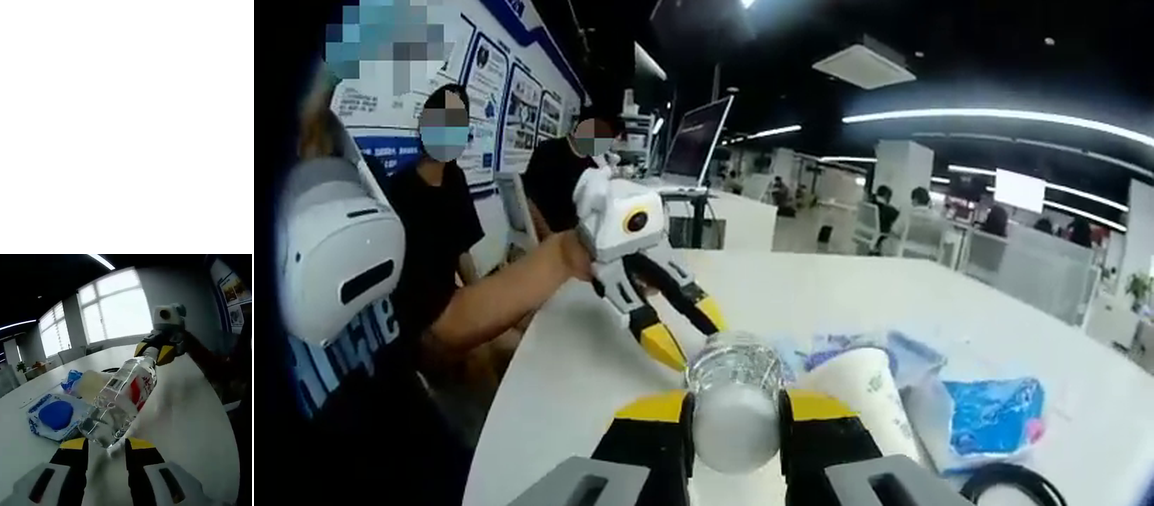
- depth reading for the paper cup seen at (93,382): 0.20 m
- the crumpled blue wrapper seen at (71,379) depth from viewpoint: 0.35 m
- point (166,443) z-depth: 0.13 m
- the blue lid seen at (56,414) camera range: 0.20 m
- distance camera to point (61,314): 2.80 m
- est. distance the blue lid seen at (56,414) to the paper cup seen at (93,382): 0.11 m
- point (26,403) distance to camera: 0.29 m
- point (135,319)-point (71,337) closer to camera: point (135,319)
